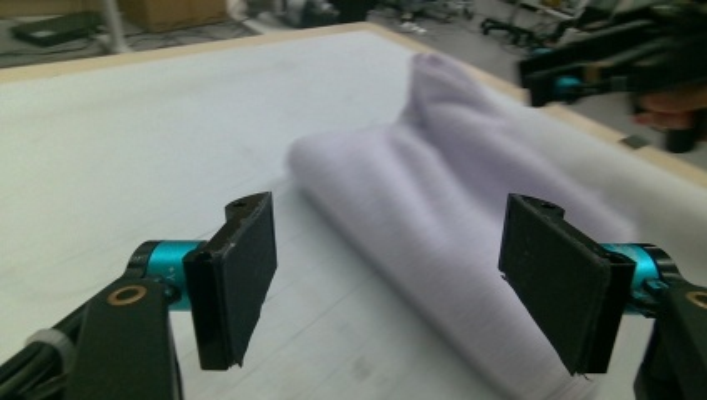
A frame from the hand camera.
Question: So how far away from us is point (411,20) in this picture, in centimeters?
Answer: About 310.8 centimeters.

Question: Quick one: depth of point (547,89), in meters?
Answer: About 0.250 meters.

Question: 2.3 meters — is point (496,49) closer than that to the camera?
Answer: No.

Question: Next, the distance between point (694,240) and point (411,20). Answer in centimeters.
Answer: About 324.3 centimeters.

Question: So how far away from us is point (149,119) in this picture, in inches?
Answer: About 10.9 inches.

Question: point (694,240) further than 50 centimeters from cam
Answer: No.

